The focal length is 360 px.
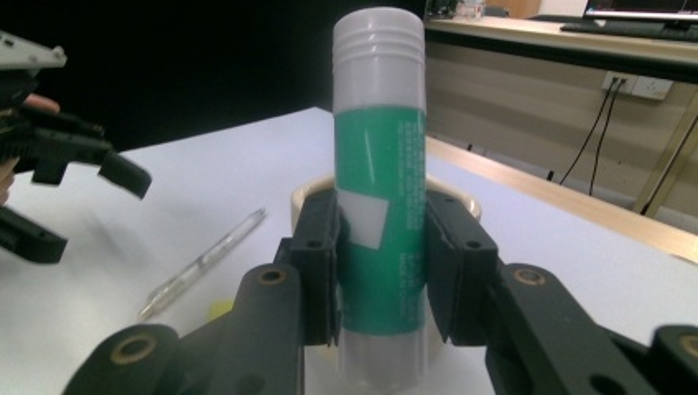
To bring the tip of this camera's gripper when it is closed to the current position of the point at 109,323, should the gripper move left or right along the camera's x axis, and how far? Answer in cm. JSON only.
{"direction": "left", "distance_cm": 17.1}

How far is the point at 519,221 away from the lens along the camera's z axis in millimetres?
360

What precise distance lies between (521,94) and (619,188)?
49.3 cm

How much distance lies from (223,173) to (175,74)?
508 mm

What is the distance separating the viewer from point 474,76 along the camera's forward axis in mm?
1511

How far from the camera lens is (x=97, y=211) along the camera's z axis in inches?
13.93

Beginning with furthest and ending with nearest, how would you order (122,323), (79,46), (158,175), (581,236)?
(79,46) > (158,175) > (581,236) > (122,323)

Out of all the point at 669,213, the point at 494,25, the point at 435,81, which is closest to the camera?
the point at 669,213

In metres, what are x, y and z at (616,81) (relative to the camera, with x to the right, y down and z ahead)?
(0.888, -0.386, 1.170)

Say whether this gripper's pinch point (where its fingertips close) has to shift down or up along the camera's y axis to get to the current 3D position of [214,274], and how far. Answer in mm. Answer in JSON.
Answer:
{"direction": "down", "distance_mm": 52}

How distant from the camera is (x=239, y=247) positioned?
12.32 inches

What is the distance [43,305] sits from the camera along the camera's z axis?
252 mm

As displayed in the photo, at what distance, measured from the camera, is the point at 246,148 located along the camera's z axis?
49.2 centimetres

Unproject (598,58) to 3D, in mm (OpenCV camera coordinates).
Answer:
(634, -353, 895)

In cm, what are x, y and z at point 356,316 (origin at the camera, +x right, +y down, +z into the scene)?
(0.2, 3.0, 9.0)

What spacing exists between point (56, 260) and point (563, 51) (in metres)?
1.134

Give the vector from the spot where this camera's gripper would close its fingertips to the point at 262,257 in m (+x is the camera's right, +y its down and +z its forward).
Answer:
(-0.081, 0.042, 0.190)

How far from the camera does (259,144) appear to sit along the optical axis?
1.667 feet

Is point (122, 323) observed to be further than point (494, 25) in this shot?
No

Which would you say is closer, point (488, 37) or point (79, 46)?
point (79, 46)

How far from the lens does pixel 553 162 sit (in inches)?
54.76

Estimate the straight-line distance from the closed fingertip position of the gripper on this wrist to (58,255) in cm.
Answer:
19.9

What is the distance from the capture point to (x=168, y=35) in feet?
2.495

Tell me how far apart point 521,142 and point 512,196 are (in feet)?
3.950

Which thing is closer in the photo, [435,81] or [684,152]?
[684,152]

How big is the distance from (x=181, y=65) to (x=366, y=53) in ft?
2.802

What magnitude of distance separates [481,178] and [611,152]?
3.716 feet
